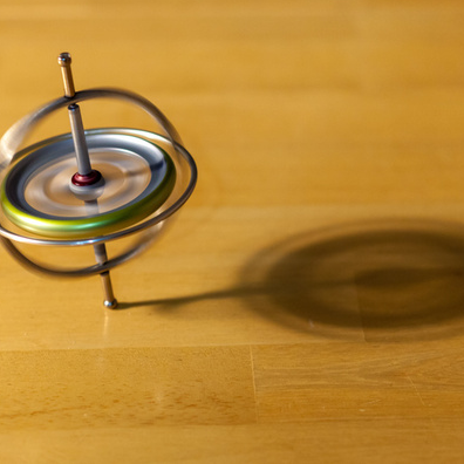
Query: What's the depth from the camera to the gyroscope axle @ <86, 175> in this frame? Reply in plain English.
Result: Maybe 461 mm.
